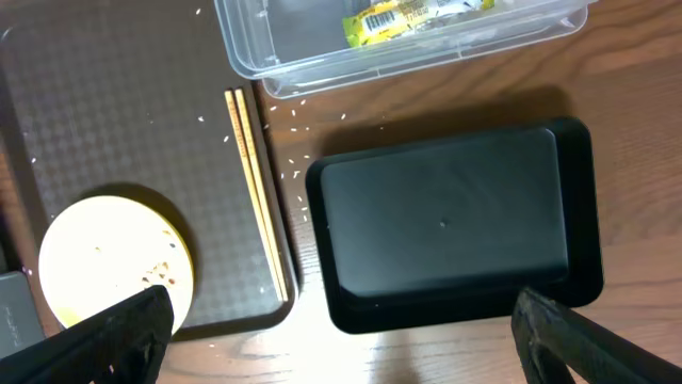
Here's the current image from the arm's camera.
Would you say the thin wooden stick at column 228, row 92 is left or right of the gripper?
With the gripper as reference, the thin wooden stick at column 228, row 92 sits to the left.

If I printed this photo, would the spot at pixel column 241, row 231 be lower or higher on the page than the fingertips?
In the photo, the spot at pixel column 241, row 231 appears higher than the fingertips.

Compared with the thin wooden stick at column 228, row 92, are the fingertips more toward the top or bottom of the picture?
The fingertips are closer to the bottom edge than the thin wooden stick at column 228, row 92.

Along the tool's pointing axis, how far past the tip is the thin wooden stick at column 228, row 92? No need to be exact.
The gripper's remaining advance to be level with the thin wooden stick at column 228, row 92 is 308 millimeters.

